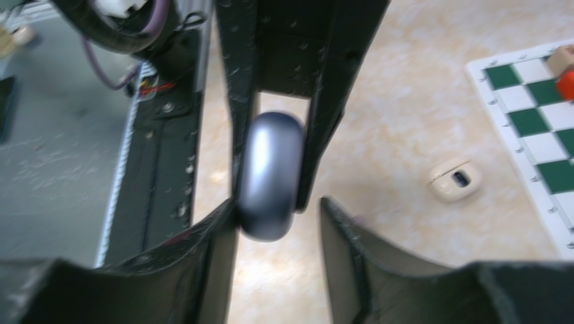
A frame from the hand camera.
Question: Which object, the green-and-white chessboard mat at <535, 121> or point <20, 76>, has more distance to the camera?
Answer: point <20, 76>

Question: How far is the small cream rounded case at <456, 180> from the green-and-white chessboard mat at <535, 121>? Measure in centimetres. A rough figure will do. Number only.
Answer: 14

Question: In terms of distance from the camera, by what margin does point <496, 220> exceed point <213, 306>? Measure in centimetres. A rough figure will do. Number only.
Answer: 23

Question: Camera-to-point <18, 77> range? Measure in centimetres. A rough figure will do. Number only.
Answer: 60

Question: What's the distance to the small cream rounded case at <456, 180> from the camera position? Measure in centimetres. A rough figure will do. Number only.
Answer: 32

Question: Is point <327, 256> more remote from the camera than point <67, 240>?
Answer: no

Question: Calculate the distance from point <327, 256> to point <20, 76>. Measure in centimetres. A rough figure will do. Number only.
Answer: 78

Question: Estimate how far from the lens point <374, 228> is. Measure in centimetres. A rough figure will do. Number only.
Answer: 34

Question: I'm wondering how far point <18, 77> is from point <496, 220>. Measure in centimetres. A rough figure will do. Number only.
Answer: 87

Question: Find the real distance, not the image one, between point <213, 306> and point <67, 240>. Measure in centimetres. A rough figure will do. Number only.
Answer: 44

